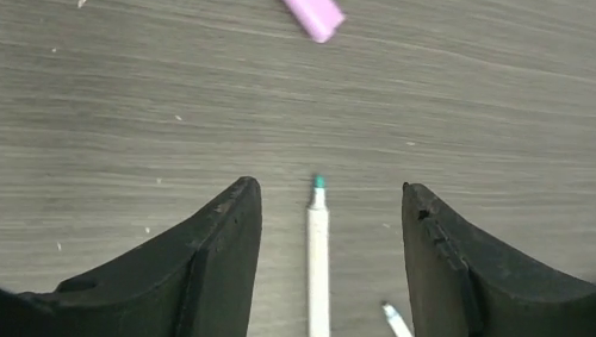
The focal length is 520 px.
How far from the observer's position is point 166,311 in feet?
0.239

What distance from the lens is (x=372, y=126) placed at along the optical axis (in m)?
0.334

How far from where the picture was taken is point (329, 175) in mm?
327

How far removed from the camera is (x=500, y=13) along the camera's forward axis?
364 mm

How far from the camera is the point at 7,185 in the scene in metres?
0.262

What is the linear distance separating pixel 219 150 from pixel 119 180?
0.055 meters

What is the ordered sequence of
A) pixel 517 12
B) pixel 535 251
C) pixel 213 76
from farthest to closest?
1. pixel 535 251
2. pixel 517 12
3. pixel 213 76

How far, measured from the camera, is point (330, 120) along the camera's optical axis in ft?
1.058

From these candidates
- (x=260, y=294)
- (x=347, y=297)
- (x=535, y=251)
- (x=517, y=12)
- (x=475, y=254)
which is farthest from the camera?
(x=535, y=251)

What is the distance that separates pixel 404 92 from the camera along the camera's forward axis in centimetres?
34.1

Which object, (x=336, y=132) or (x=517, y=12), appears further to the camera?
(x=517, y=12)

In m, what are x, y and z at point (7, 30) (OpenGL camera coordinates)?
(-0.139, 0.067, -0.254)

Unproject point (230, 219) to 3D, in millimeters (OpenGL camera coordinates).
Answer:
(-14, -11, -112)

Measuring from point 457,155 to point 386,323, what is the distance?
0.416 ft

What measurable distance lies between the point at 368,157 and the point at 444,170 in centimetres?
6.2

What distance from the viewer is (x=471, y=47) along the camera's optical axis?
358 millimetres

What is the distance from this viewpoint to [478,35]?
359 millimetres

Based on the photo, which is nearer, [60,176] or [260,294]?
[60,176]

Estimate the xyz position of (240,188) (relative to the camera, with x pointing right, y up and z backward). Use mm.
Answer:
(-15, -5, -138)

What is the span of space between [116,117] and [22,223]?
0.224 feet

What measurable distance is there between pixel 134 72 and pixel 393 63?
6.39 inches

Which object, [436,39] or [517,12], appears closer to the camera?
[436,39]

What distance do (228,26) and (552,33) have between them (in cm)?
26.0
